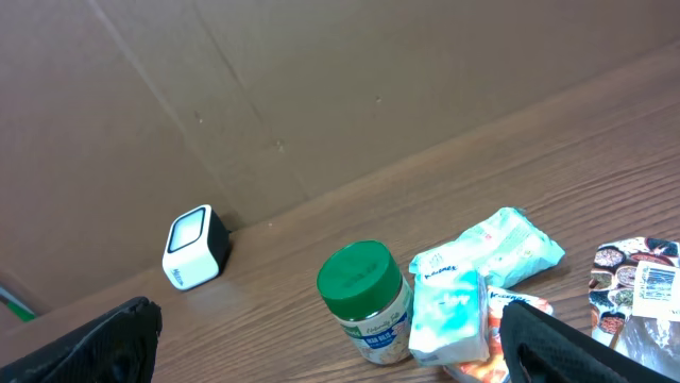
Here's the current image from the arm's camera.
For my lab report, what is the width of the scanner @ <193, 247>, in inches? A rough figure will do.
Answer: 5 inches
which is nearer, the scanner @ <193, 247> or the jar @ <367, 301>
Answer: The jar
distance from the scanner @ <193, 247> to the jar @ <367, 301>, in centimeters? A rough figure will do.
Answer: 40 centimeters
